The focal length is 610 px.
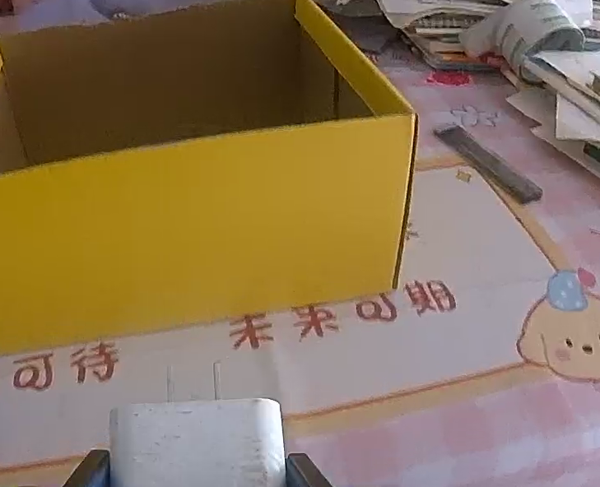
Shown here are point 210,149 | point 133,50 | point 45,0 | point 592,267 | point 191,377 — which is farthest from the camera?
point 45,0

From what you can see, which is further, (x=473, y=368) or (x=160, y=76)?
(x=160, y=76)

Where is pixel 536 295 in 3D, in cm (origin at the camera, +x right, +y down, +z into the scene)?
(15.2, 2.9, 37.2)

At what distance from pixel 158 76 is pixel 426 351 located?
29.2 cm

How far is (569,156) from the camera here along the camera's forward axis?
50.2cm

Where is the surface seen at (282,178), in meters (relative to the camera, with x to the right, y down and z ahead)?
(-0.008, -0.031, 0.296)

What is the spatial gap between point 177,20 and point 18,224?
0.24 meters

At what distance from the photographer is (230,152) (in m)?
0.28

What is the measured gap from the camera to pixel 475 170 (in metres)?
0.48

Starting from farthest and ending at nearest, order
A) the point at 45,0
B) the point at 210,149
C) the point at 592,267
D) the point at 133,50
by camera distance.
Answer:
the point at 45,0 → the point at 133,50 → the point at 592,267 → the point at 210,149

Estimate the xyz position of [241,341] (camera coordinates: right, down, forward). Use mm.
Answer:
(-32, 55, 340)

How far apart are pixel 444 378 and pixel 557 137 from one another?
252 millimetres

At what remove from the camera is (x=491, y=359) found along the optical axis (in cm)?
33.4

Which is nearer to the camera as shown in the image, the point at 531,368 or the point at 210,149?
the point at 210,149

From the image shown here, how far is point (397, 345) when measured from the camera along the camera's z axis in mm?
340

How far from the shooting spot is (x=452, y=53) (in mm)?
610

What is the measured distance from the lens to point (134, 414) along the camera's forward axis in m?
0.13

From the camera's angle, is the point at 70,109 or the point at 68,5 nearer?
the point at 70,109

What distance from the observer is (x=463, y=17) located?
59.3cm

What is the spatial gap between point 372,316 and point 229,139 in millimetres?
141

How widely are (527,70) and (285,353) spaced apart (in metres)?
0.41

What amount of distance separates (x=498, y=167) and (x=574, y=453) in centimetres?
25.0

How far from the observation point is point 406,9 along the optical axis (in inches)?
23.38
